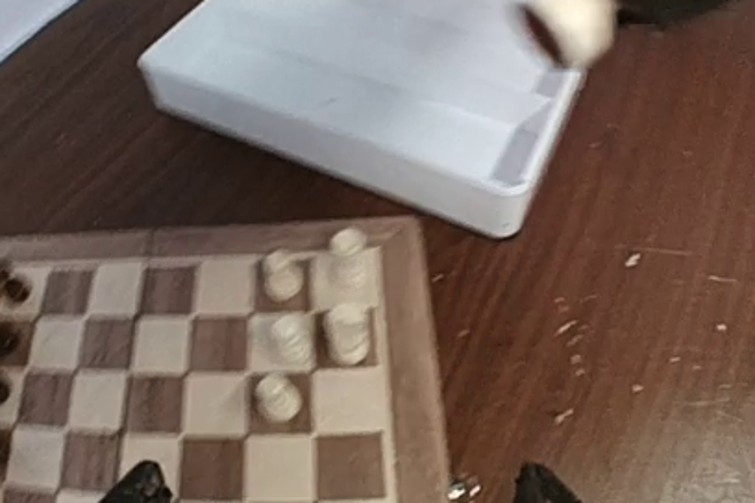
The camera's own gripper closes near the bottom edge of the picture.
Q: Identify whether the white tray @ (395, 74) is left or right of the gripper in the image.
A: right
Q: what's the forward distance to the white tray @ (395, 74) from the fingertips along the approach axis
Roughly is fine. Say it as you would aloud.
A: fourteen inches
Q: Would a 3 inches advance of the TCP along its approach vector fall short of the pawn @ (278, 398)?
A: yes
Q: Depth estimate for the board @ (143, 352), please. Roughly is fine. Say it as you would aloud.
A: eleven inches
